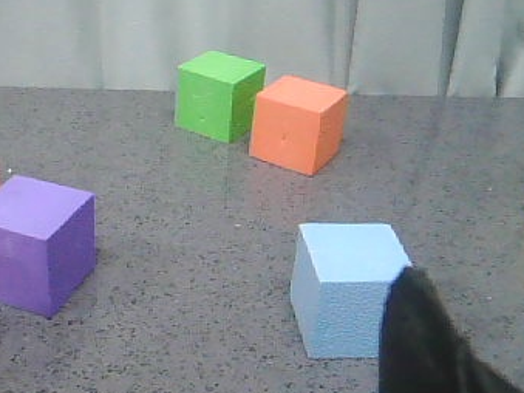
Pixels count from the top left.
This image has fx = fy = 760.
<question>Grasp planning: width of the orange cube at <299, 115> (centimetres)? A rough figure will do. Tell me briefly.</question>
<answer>roughly 8 centimetres</answer>
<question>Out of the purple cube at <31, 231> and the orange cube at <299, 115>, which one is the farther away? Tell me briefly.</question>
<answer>The orange cube, it's more distant.</answer>
